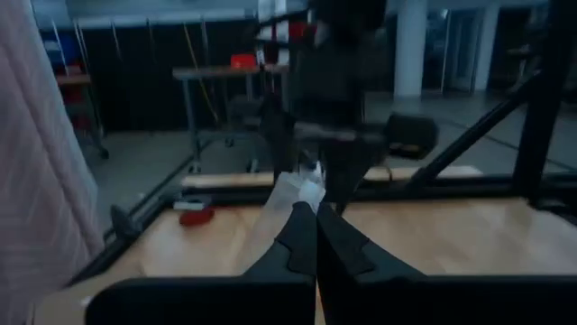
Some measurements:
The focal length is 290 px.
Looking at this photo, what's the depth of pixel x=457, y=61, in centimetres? Roughly 486.6 centimetres from the viewpoint.
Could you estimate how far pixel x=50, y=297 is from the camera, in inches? It's 11.8 inches away.
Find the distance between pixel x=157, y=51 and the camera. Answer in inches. That's 166.8 inches.
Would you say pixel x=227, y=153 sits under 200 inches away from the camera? yes
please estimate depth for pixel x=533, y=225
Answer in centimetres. Close to 47.1 centimetres.
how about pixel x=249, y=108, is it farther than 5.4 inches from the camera yes
